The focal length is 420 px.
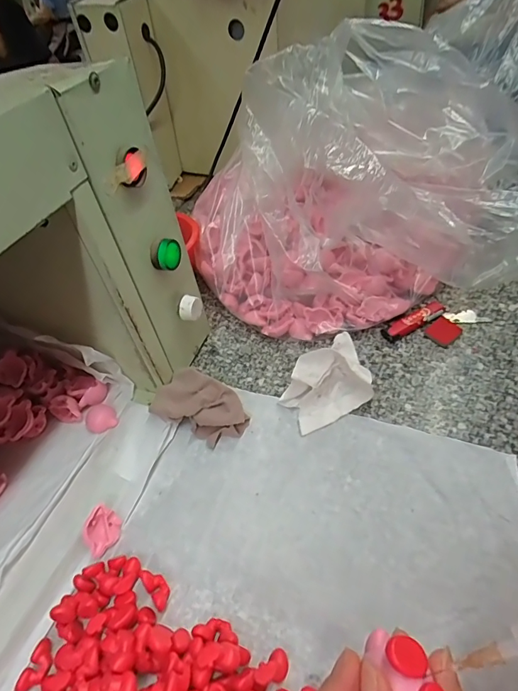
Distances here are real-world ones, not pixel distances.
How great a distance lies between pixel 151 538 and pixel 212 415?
115mm

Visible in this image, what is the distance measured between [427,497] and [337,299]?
0.739 feet

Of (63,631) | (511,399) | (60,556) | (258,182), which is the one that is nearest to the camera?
(63,631)

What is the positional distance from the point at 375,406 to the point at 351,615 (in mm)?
180

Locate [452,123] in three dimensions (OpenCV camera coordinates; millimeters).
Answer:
(239, -274, 521)

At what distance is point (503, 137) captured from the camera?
0.52 m

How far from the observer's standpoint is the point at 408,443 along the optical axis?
37.1 centimetres

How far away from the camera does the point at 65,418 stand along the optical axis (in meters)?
0.42

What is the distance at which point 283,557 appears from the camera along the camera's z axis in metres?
0.32

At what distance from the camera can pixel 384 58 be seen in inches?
18.61

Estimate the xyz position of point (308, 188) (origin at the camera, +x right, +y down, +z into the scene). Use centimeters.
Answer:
(4.9, -15.5, 41.8)

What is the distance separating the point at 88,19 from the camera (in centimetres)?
60.6

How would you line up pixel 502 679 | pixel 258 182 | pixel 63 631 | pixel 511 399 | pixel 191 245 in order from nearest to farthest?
pixel 502 679 → pixel 63 631 → pixel 511 399 → pixel 258 182 → pixel 191 245

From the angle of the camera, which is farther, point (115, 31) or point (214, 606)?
point (115, 31)

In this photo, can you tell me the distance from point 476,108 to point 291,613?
1.810ft

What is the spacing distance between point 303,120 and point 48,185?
24.7 centimetres

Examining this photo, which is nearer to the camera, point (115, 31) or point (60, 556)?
point (60, 556)

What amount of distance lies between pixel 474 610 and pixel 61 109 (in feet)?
1.37

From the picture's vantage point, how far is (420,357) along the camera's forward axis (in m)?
0.44

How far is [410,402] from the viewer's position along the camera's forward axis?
404 mm

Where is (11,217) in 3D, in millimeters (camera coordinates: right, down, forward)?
(-143, -74, 244)

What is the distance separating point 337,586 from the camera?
301 mm

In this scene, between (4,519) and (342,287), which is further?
(342,287)
